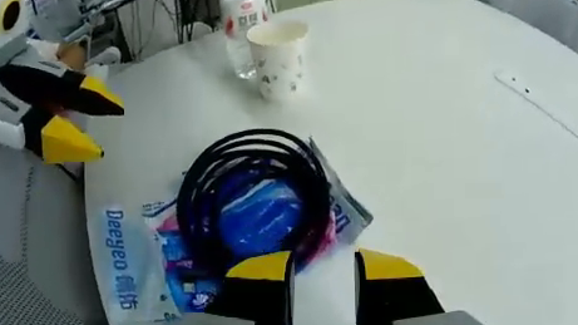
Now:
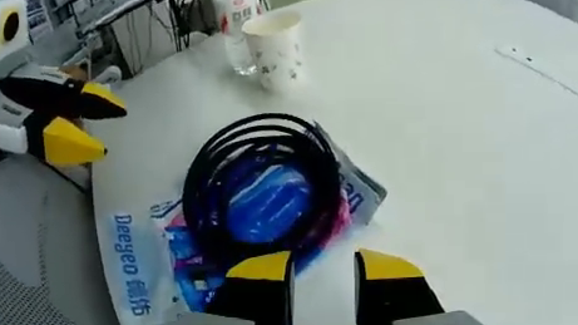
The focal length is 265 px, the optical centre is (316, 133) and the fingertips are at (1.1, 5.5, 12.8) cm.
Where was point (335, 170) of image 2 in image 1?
[326, 190]
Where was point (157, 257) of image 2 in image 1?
[147, 254]
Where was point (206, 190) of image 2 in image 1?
[200, 196]
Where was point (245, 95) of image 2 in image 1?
[244, 100]
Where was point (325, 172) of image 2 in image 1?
[316, 192]
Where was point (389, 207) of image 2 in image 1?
[375, 228]
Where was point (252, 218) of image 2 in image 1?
[244, 228]
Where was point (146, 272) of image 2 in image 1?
[135, 268]
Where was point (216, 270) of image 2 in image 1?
[206, 275]
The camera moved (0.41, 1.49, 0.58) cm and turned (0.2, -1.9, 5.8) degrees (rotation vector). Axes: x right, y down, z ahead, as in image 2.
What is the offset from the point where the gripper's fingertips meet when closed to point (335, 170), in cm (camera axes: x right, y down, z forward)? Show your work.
In image 1: (326, 190)
Lens distortion: too large to triangulate
Depth by eye ≈ 16.7 cm
Right of the camera = (x − centre x) × depth / focal length = (335 − 316) × 16.7 / 265 = 1.2 cm
Down from the camera = (y − centre y) × depth / focal length = (170 − 133) × 16.7 / 265 = 2.3 cm
Offset = (right, down, depth) − fingertips = (1.2, 2.3, 16.7) − (1.1, 5.5, 12.8) = (0.1, -3.2, 3.9) cm
Would closing now pinch that exact spot? no
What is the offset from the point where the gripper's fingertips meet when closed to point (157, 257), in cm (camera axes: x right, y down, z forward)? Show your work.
In image 1: (147, 254)
Lens distortion: too large to triangulate
Depth by eye ≈ 15.6 cm
Right of the camera ≈ -11.9 cm
Down from the camera ≈ 9.3 cm
Offset = (right, down, depth) − fingertips = (-11.9, 9.3, 15.6) − (1.1, 5.5, 12.8) = (-13.0, 3.8, 2.8) cm
Would closing now pinch that exact spot? no
